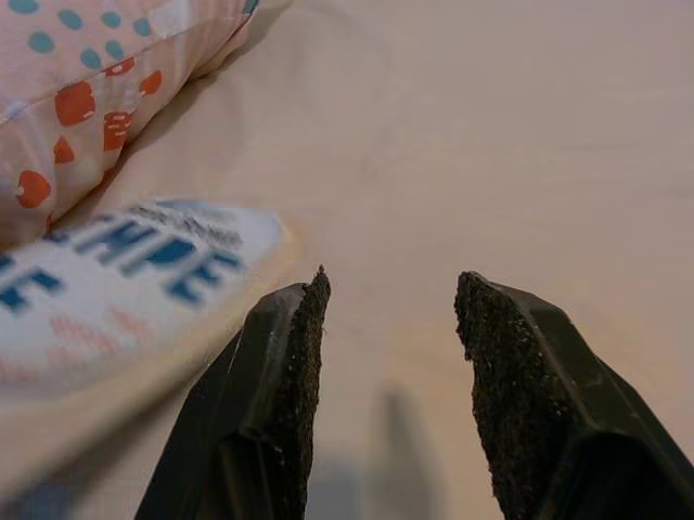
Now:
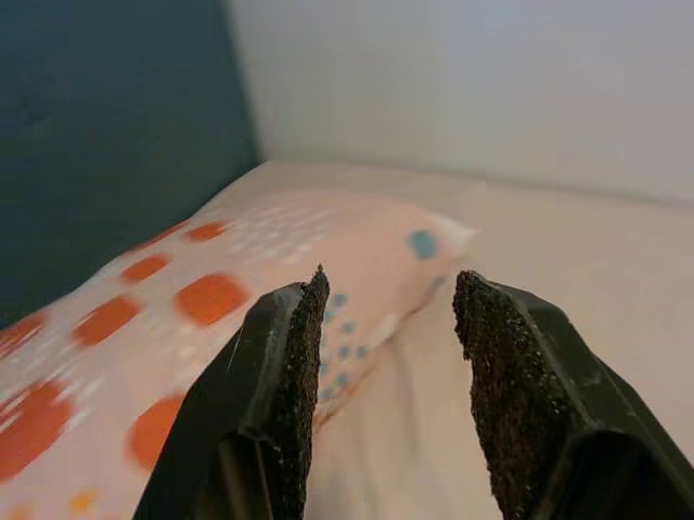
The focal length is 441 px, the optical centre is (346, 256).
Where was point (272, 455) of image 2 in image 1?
on the gripper
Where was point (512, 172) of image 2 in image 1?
out of view
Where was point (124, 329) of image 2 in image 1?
out of view
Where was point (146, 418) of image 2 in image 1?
out of view
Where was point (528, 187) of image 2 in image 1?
out of view
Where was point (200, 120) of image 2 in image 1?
out of view
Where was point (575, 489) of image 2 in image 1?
on the gripper
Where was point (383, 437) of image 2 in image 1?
[206, 146]
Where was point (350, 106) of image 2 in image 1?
out of view
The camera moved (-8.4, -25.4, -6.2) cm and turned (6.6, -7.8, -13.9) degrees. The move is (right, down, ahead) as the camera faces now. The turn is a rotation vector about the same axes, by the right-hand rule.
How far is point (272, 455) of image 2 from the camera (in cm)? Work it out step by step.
Same point in image 1: it moves with the camera, so can't triangulate
Estimated depth ~ 6.2 cm
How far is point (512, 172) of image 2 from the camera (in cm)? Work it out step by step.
Same point in image 1: out of view, so can't triangulate
Estimated depth ~ 83.0 cm
